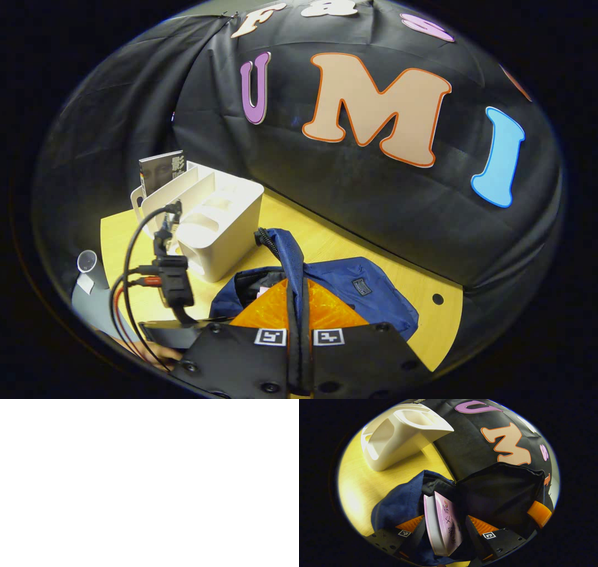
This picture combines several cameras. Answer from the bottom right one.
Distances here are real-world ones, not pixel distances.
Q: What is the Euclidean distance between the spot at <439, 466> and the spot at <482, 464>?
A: 25.3 cm
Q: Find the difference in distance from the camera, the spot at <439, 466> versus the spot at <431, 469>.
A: 7.7 cm
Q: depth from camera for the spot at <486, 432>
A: 27.3 cm
